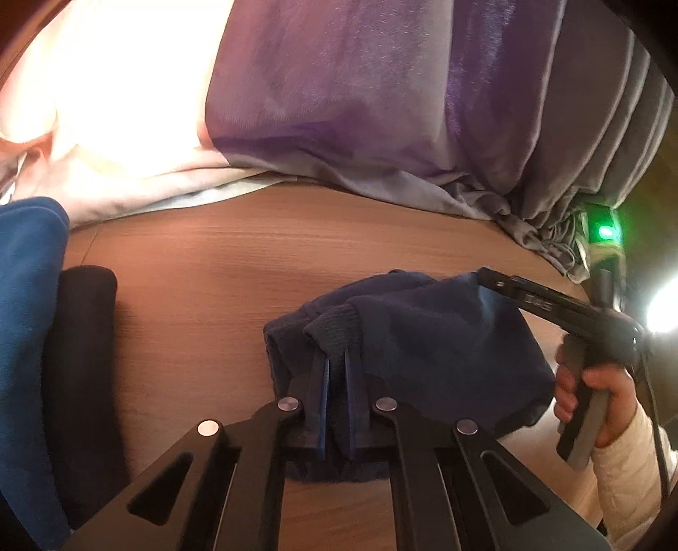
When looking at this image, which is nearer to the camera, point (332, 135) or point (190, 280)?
point (190, 280)

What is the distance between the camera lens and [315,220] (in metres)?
0.296

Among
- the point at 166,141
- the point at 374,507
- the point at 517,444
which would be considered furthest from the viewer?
the point at 166,141

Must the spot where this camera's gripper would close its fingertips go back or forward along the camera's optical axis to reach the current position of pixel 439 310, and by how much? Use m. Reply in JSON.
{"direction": "forward", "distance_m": 0.040}

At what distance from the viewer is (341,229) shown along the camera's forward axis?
0.298 m

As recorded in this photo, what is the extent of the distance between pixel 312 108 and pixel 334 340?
23.7 cm

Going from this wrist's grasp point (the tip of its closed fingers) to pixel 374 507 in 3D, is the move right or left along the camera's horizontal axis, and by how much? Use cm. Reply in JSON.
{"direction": "right", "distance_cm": 2.5}

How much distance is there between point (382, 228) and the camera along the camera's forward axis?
319 mm

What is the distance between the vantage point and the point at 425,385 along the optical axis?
145 mm

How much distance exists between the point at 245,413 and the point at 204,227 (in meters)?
0.196

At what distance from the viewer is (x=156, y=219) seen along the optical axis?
23.9 centimetres

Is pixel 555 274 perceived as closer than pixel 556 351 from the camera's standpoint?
No

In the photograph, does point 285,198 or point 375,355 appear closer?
point 375,355

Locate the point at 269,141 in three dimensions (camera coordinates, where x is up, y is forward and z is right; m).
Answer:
(0.175, 0.269, -0.084)

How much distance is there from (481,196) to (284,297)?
405 millimetres

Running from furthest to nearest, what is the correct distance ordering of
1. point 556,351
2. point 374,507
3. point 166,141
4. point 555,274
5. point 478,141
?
point 555,274
point 478,141
point 556,351
point 166,141
point 374,507

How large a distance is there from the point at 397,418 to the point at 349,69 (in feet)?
0.900

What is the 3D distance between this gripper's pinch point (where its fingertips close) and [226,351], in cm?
10.1

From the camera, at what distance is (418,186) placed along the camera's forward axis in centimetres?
35.7

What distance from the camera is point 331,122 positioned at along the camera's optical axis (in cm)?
25.0

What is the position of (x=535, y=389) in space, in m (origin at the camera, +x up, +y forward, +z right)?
(-0.091, 0.166, 0.174)

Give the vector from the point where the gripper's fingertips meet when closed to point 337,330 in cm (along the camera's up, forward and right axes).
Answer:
(1.2, 0.3, 0.0)

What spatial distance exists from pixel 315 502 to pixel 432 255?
294 mm

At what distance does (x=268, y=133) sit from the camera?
255mm

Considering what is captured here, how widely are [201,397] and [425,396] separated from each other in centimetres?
15.3

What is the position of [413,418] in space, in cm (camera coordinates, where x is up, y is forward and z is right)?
(-4.1, 7.1, 2.3)

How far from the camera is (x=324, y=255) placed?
10.43 inches
